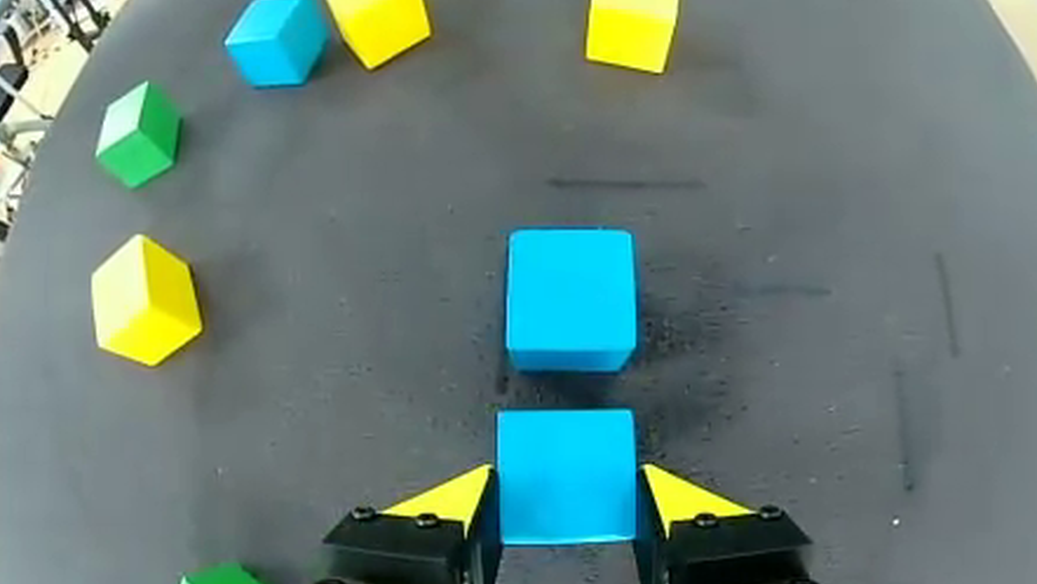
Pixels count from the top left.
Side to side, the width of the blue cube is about 1.2 inches.
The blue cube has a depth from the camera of 4.0 inches.
